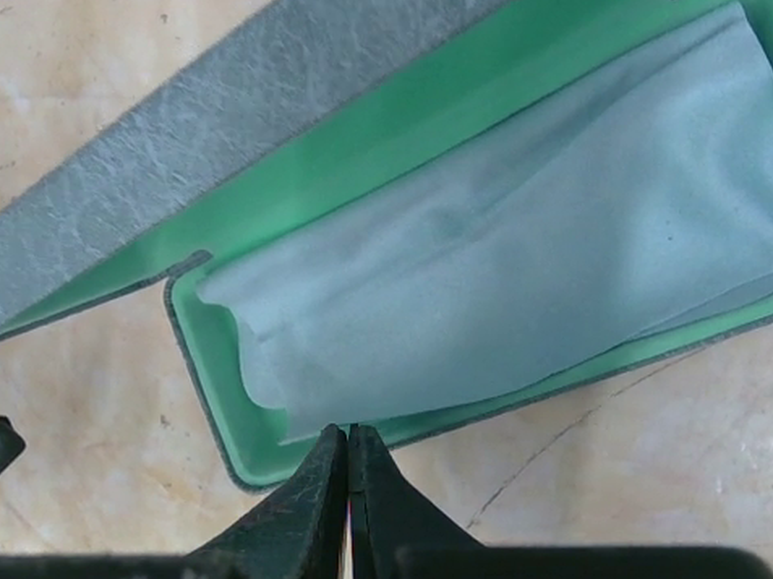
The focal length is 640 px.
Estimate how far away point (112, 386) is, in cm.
21.5
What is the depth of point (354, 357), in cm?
17.1
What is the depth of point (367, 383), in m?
0.169
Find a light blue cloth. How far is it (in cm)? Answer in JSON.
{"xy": [653, 198], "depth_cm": 13.5}
